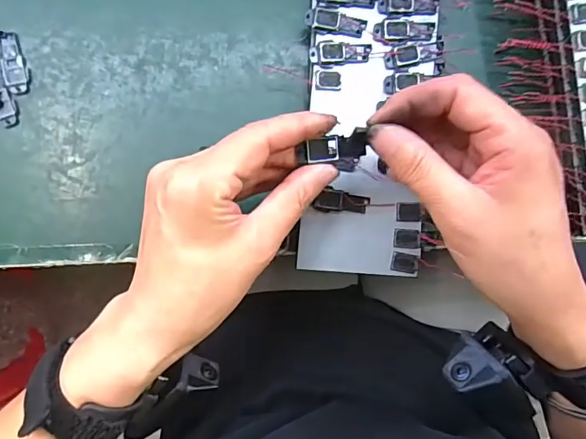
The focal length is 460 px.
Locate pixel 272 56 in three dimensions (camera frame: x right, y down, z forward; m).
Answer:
(-0.014, -0.111, 0.311)

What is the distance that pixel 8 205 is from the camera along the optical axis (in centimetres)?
29.6

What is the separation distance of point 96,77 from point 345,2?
0.560 ft

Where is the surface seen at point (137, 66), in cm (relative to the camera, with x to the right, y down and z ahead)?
(-10.3, -10.2, 30.4)

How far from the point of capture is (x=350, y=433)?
269 millimetres

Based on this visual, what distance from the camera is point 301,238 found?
298mm

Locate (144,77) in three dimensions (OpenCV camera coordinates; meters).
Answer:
(-0.099, -0.095, 0.305)

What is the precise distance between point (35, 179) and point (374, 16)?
0.246m

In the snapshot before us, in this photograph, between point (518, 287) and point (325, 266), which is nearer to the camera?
point (518, 287)

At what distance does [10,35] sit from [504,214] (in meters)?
0.314

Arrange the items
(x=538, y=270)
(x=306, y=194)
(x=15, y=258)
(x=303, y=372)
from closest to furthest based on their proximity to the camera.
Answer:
(x=538, y=270), (x=306, y=194), (x=15, y=258), (x=303, y=372)

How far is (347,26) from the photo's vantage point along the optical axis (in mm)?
297

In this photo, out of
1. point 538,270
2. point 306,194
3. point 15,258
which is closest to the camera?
point 538,270

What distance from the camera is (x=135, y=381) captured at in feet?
0.730

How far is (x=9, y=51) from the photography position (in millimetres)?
294

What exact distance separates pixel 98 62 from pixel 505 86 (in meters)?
0.280

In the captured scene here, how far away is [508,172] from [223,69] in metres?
0.194

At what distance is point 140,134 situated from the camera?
12.05 inches

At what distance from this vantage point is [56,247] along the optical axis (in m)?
0.302

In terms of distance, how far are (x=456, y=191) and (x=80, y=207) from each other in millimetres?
236

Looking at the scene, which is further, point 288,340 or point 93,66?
point 288,340

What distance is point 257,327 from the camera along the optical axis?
434 mm

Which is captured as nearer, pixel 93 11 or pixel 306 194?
pixel 306 194
